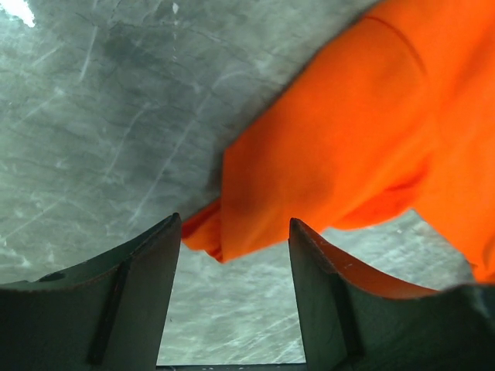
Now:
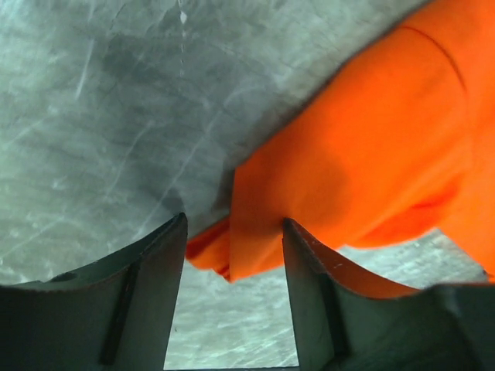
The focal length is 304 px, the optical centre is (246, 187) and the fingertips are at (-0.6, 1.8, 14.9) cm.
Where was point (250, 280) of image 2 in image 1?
[242, 265]
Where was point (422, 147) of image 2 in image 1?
[392, 126]
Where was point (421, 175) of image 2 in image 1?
[393, 153]
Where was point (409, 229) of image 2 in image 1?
[388, 210]
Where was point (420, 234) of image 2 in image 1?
[398, 215]
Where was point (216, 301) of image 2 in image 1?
[210, 288]
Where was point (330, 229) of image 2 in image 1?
[315, 210]
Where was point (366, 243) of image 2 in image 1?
[349, 224]
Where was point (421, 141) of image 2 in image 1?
[390, 120]
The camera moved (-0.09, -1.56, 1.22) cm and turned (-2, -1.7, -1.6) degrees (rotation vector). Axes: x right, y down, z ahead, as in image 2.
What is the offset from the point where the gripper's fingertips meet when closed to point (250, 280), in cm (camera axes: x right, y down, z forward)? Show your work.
In image 1: (242, 265)
Lens distortion: small
Corrected for the turn = (242, 265) rotated by (2, 1.7, 1.6) degrees = (249, 254)
Shift in y = 254 − 280 = -26 px
Pixels from centre = 254 − 187 = 67 px
Depth = (focal length × move down − pixels from centre × move ahead) ÷ shift = (304 × (-1.56) − 67 × 1.22) ÷ (-26) = (-474.24 − 81.74) ÷ (-26) = -555.98 ÷ (-26) = 21.4 cm
Right of the camera = (x − centre x) × depth ÷ focal length = (250 − 246) × 21.4 ÷ 304 = 0.3 cm
Down from the camera = (y − centre y) × depth ÷ focal length = (280 − 187) × 21.4 ÷ 304 = 6.5 cm
Offset = (right, down, depth) − fingertips = (0.3, 6.5, 21.4) − (-0.6, 1.8, 14.9) = (0.9, 4.7, 6.5) cm
Between the fingers? no
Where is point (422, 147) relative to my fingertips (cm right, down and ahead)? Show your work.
In image 1: (392, 126)
Lens distortion: small
Corrected for the turn = (392, 126) rotated by (2, 1.7, 1.6) degrees = (406, 118)
Shift in y = 118 − 147 = -29 px
Pixels from centre = 118 − 187 = -69 px
Depth = (focal length × move down − pixels from centre × move ahead) ÷ shift = (304 × (-1.56) − (-69) × 1.22) ÷ (-29) = (-474.24 − (-84.18)) ÷ (-29) = -390.06 ÷ (-29) = 13.5 cm
Right of the camera = (x − centre x) × depth ÷ focal length = (422 − 246) × 13.5 ÷ 304 = 7.8 cm
Down from the camera = (y − centre y) × depth ÷ focal length = (147 − 187) × 13.5 ÷ 304 = -1.8 cm
Offset = (right, down, depth) − fingertips = (7.8, -1.8, 13.5) − (-0.6, 1.8, 14.9) = (8.4, -3.6, -1.4) cm
Between the fingers? no
